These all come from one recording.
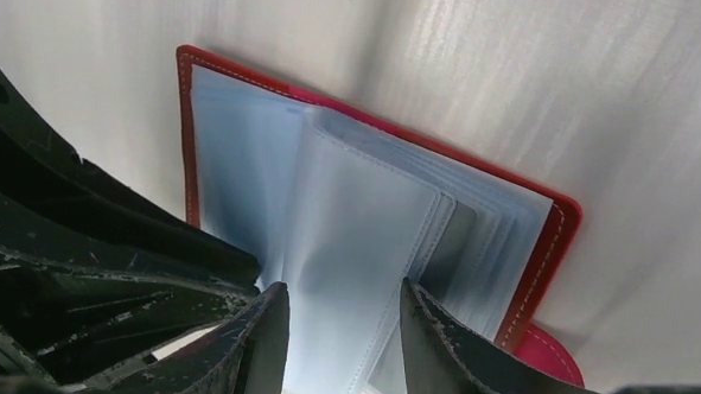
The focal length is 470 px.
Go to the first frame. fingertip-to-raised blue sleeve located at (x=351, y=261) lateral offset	right: 0.002 meters
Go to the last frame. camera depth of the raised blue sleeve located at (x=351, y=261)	0.158 meters
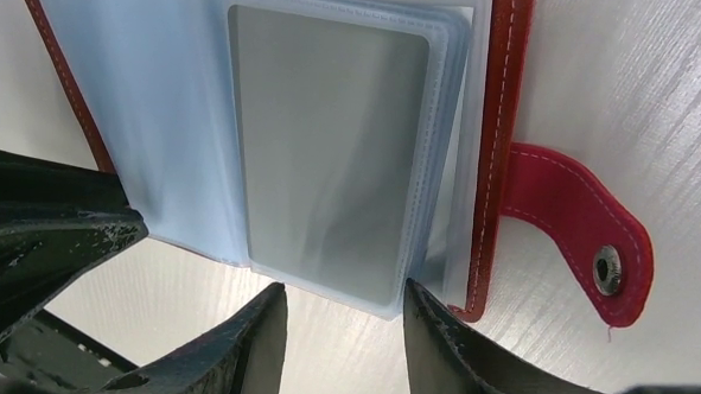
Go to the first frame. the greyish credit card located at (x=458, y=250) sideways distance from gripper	right: 0.034 meters
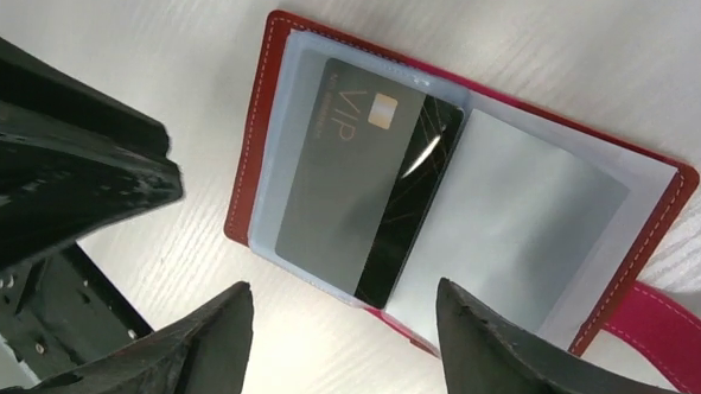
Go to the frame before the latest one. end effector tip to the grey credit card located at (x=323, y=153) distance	0.045 meters
